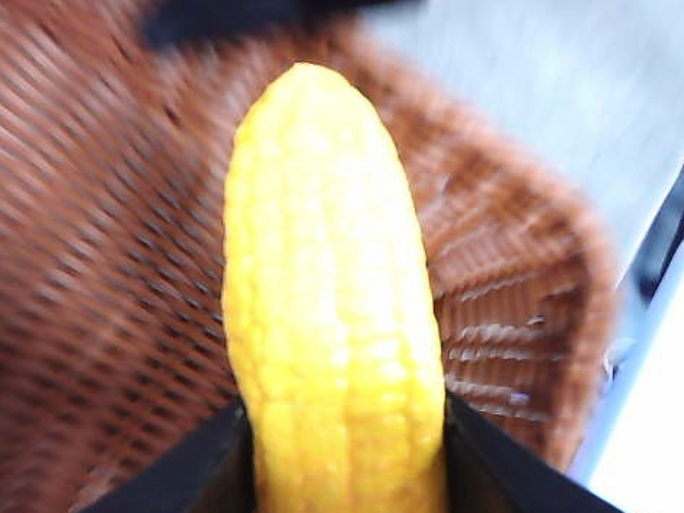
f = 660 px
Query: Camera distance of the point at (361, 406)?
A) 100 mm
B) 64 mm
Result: A)
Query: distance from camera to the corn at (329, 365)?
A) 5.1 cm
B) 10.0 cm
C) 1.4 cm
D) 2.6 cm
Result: B)
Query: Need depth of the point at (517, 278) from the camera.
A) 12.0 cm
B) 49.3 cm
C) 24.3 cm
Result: C)
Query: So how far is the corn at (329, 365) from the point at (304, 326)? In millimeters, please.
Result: 7 mm
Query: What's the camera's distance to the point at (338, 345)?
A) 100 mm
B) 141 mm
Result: A)
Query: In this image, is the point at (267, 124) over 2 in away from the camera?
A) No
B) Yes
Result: B)
